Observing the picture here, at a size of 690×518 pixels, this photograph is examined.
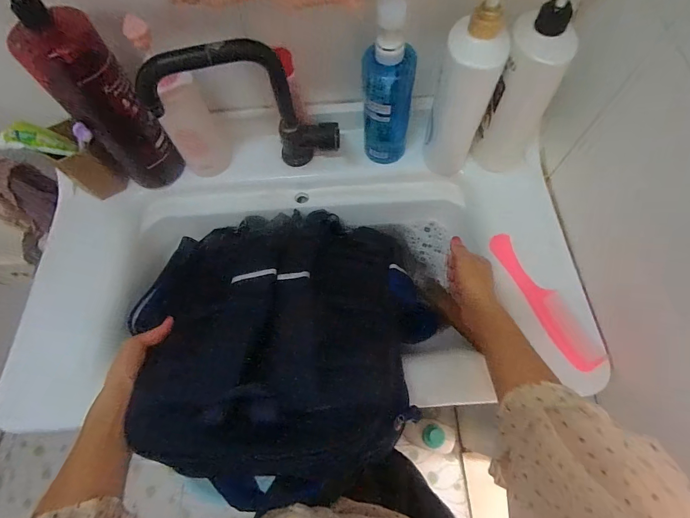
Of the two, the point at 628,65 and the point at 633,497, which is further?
the point at 628,65

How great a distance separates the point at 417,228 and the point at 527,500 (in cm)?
46.4

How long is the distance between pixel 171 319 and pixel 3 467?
4.492ft

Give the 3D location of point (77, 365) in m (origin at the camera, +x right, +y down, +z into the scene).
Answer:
(-0.423, 0.168, 0.574)

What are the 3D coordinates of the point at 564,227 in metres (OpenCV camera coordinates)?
(0.334, -0.048, 0.550)

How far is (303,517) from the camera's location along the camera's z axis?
33.0cm

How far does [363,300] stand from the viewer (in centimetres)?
54.9

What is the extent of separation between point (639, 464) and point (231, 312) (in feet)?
1.46

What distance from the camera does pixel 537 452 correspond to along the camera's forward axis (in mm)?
274

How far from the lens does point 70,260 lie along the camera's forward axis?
0.57m

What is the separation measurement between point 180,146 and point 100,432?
388mm

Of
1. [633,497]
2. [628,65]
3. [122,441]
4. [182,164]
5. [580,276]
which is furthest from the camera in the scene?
[182,164]

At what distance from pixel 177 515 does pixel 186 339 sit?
1061 mm

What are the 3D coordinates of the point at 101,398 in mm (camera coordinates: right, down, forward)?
(-259, 149, 387)

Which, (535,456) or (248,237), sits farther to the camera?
(248,237)

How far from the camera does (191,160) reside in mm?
578

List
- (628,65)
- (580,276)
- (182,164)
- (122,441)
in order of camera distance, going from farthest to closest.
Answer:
(182,164) → (580,276) → (628,65) → (122,441)

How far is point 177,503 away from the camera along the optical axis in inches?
46.32

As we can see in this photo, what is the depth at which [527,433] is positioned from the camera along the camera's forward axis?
29.2 cm

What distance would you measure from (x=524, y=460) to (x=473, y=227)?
386 millimetres

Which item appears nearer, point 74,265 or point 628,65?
point 628,65

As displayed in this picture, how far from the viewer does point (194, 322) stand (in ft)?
1.59

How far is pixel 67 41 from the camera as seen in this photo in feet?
1.33
